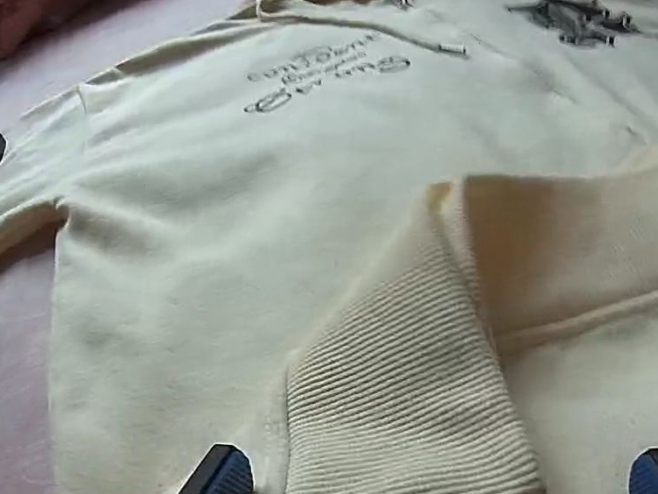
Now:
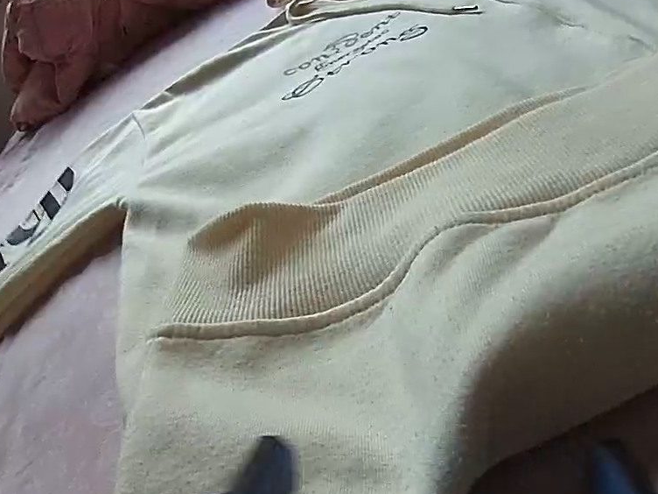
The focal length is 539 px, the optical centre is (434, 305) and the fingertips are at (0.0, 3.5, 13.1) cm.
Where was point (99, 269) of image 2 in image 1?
[25, 275]
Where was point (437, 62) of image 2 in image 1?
[419, 108]
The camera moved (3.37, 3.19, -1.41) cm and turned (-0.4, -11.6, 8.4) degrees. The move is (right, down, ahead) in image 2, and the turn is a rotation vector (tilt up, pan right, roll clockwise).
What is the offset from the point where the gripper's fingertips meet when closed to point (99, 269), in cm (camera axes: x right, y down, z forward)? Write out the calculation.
In image 1: (25, 275)
Lens distortion: too large to triangulate
Depth ≈ 27.6 cm
Right of the camera ≈ -20.0 cm
Down from the camera ≈ -2.2 cm
Offset = (right, down, depth) − fingertips = (-20.0, -2.2, 27.6) − (0.0, 3.5, 13.1) = (-20.0, -5.7, 14.5) cm
Between the fingers? no
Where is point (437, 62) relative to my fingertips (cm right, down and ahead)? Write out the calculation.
In image 1: (419, 108)
Lens distortion: significant, but it mostly cancels in the depth
Without the rotation = (419, 108) rotated by (0.4, 11.6, -8.4) degrees = (499, 98)
Disparity in x = 499 − 437 = 62 px
Pixels from centre = 499 − 434 = 65 px
Depth = (focal length × move right − pixels from centre × move ahead) ÷ disparity = (539 × 3.37 − 65 × (-1.41)) ÷ 62 = (1816.43 − (-91.65)) ÷ 62 = 1908.08 ÷ 62 = 30.8 cm
Right of the camera ≈ 0.1 cm
Down from the camera ≈ -14.9 cm
Offset = (right, down, depth) − fingertips = (0.1, -14.9, 30.8) − (0.0, 3.5, 13.1) = (0.1, -18.4, 17.7) cm
Between the fingers? no
